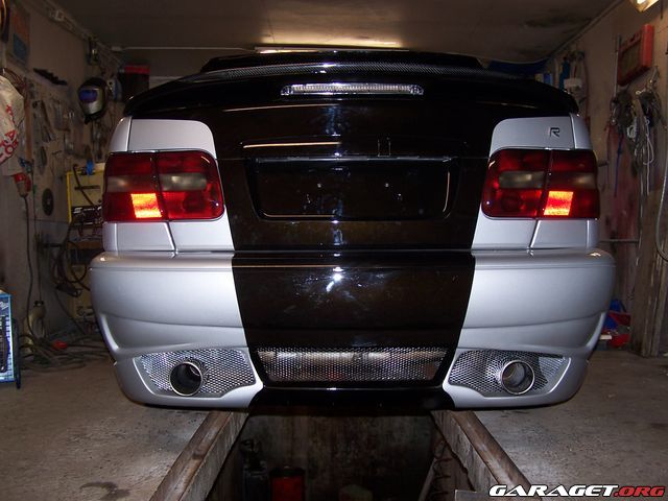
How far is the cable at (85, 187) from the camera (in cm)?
485.0
